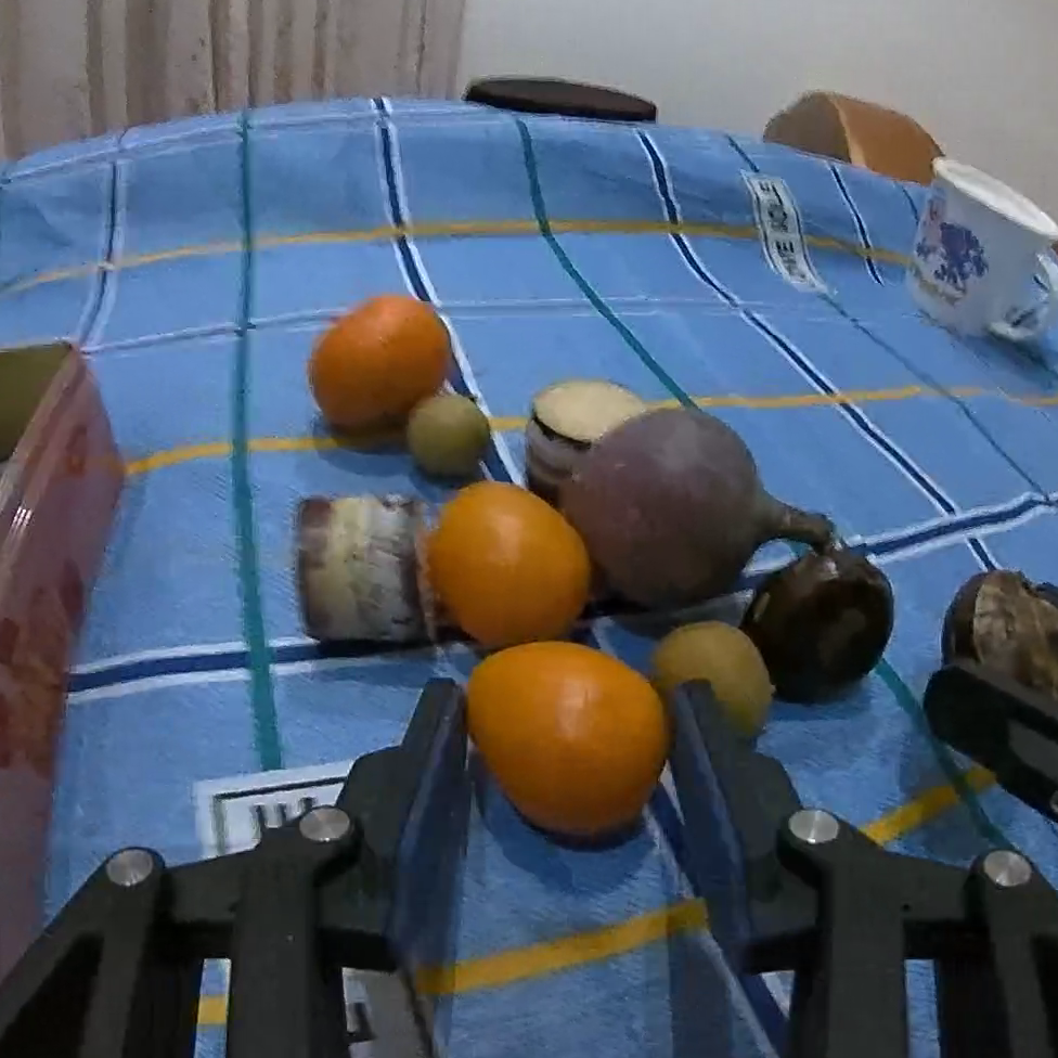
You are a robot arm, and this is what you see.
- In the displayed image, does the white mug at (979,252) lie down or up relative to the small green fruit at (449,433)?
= up
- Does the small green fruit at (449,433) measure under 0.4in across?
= no
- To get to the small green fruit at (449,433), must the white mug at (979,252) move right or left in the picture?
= left
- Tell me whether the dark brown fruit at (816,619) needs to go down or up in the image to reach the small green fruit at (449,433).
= up
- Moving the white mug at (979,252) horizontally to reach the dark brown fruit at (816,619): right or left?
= left
